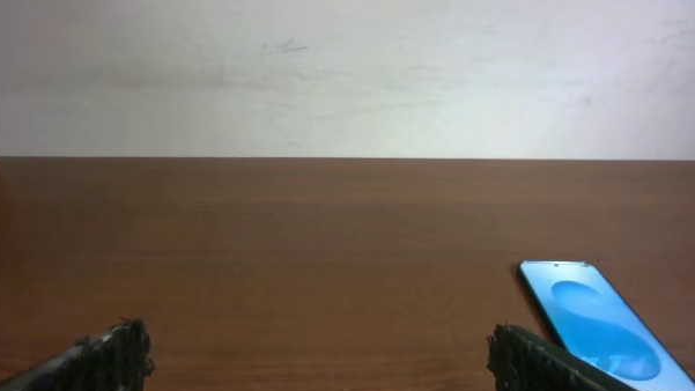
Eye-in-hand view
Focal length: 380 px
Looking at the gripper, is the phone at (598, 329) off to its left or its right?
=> Right.
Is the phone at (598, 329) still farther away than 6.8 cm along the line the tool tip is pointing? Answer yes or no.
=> Yes.
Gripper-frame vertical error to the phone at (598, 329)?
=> Down by 15.0 cm.
